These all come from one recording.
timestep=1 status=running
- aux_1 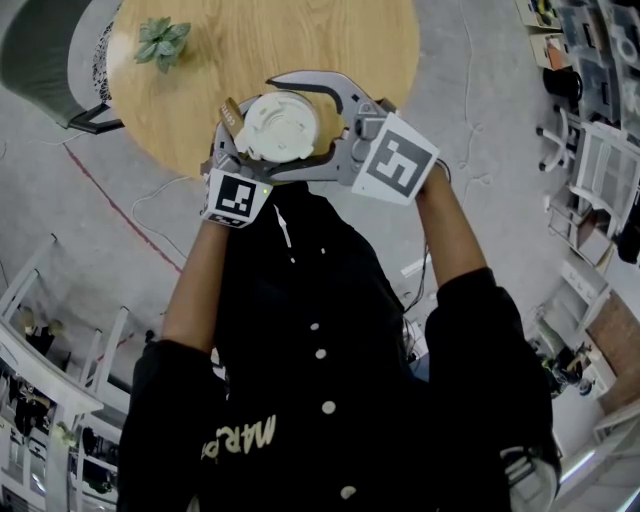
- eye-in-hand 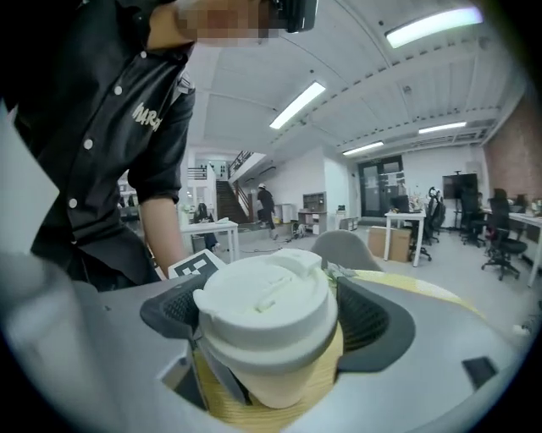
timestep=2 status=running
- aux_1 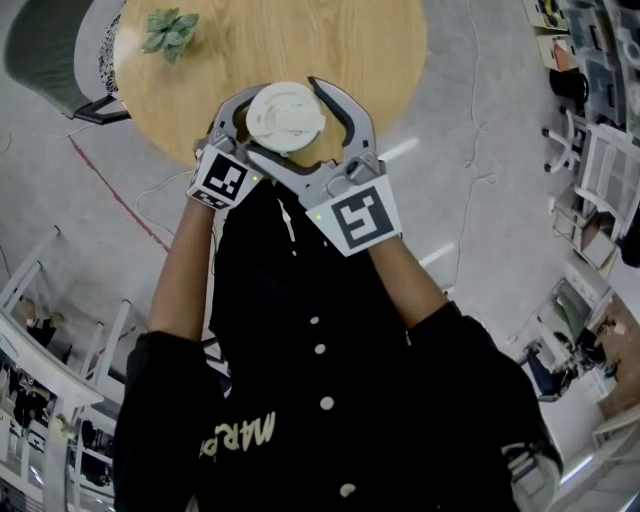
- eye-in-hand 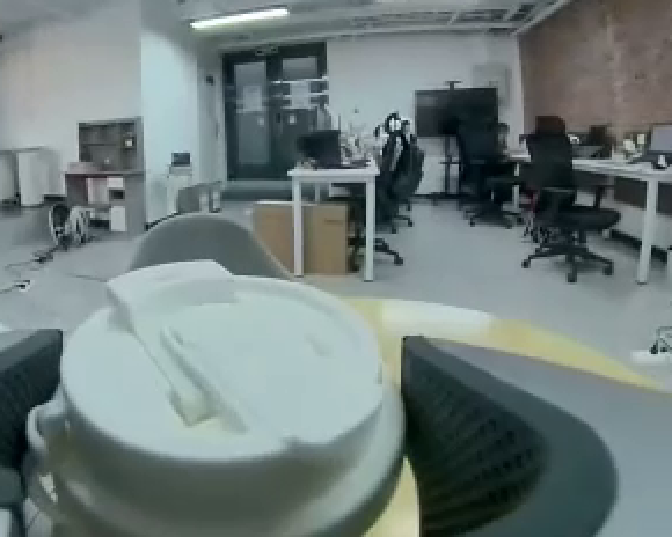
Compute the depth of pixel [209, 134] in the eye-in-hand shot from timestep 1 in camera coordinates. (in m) 2.83
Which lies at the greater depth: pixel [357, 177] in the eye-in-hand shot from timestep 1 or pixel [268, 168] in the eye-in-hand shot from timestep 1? pixel [268, 168] in the eye-in-hand shot from timestep 1
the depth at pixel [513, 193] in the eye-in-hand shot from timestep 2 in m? 4.71
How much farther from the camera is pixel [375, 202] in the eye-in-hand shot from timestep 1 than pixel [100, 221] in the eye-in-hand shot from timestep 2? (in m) 0.74
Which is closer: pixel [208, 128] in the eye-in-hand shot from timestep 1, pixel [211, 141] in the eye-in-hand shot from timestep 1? pixel [208, 128] in the eye-in-hand shot from timestep 1
